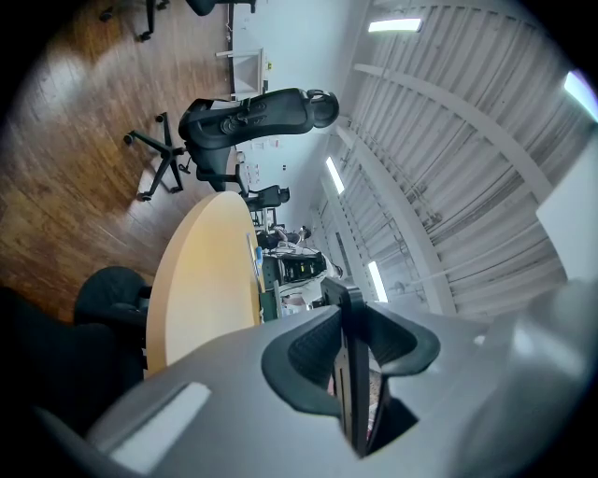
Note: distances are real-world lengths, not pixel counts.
Could you work out the distance between point <309, 153> and point <398, 232>? Answer in a sentence.
The actual distance between point <309, 153> and point <398, 232> is close to 10.4 feet.
Which is at a greater distance from the camera, point <309, 153> or point <293, 217>? Answer in a sentence.
Seen from the camera, of point <309, 153> and point <293, 217> the further one is point <293, 217>.
Less than 5 feet from the camera: is that where point <398, 232> is?
no
Less than 4.9 feet between the lens and point <401, 249>?
no
Under 1 foot from the camera, point <318, 119>?
no
How distant is point <293, 217> from point <318, 119>? Tell me briefly.
The distance of point <318, 119> from point <293, 217> is about 13.6 feet.
Depth reading at point <361, 265>? Tell me briefly.
Measured from the camera, point <361, 265> is 11.0 feet away.
Estimate the distance from the camera to point <227, 218>. Tell me briefly.
Looking through the camera, point <227, 218> is about 1.0 feet away.
